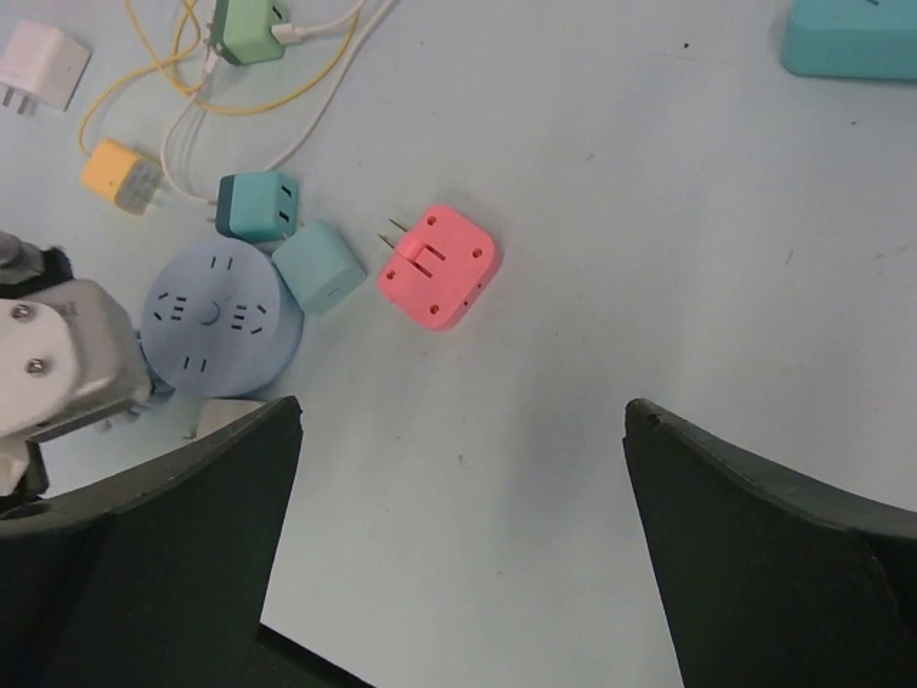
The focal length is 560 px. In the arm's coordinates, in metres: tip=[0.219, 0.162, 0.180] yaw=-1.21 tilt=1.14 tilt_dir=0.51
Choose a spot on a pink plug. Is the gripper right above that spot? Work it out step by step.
Pink plug: at (437, 264)
Going straight down, the gripper lands at: (558, 445)
Error right in the picture ≈ -0.062 m
Error up in the picture ≈ 0.102 m
Picture right, in the arm's axes = (cos(yaw), sin(yaw)) = (cos(-1.21), sin(-1.21)) = (0.353, -0.936)
Picture up, in the arm's axes = (-sin(yaw), cos(yaw)) = (0.936, 0.353)
Move = error right * picture right + error up * picture up = -0.062 * (0.353, -0.936) + 0.102 * (0.936, 0.353) = (0.074, 0.094) m
Target = tip + move = (0.219, 0.162) + (0.074, 0.094) = (0.293, 0.256) m
Distance to move = sqrt(0.074^2 + 0.094^2) = 0.120 m
Lined up (within 0.02 m)? 0.120 >= 0.02, so no
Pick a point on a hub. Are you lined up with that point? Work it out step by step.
Hub: at (222, 317)
Going straight down, the gripper lands at: (558, 445)
Error right in the picture ≈ -0.197 m
Error up in the picture ≈ 0.080 m
Picture right, in the arm's axes = (cos(yaw), sin(yaw)) = (cos(-1.21), sin(-1.21)) = (0.353, -0.936)
Picture up, in the arm's axes = (-sin(yaw), cos(yaw)) = (0.936, 0.353)
Move = error right * picture right + error up * picture up = -0.197 * (0.353, -0.936) + 0.080 * (0.936, 0.353) = (0.005, 0.213) m
Target = tip + move = (0.219, 0.162) + (0.005, 0.213) = (0.224, 0.375) m
Distance to move = sqrt(0.005^2 + 0.213^2) = 0.213 m
Lined up (within 0.02 m)? 0.213 >= 0.02, so no
